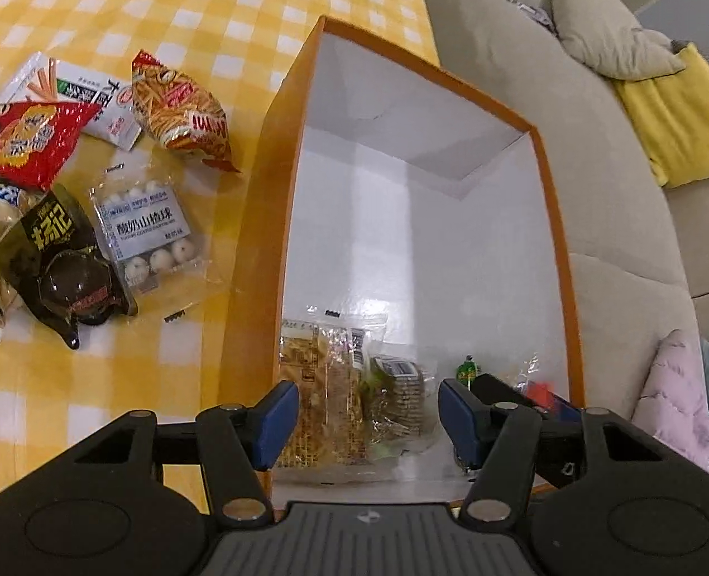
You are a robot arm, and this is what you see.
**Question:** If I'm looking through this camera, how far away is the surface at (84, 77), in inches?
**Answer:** 9.6 inches

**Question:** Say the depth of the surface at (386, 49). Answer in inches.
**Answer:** 10.3 inches

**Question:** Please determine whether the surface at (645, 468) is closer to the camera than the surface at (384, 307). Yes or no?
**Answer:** yes

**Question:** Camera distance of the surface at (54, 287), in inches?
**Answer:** 7.4 inches

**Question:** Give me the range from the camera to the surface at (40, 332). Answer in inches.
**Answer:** 7.8 inches

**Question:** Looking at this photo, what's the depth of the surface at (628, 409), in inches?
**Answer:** 17.9 inches

